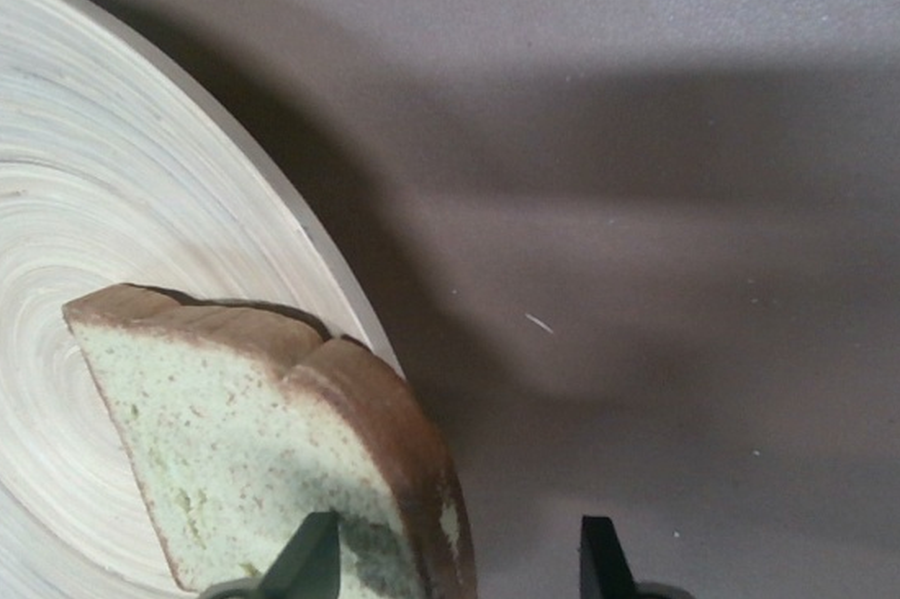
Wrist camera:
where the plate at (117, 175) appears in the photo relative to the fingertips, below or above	above
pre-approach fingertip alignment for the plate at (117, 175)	10.4 cm to the left, then 9.8 cm up
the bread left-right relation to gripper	left
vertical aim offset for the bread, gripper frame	3.2 cm up
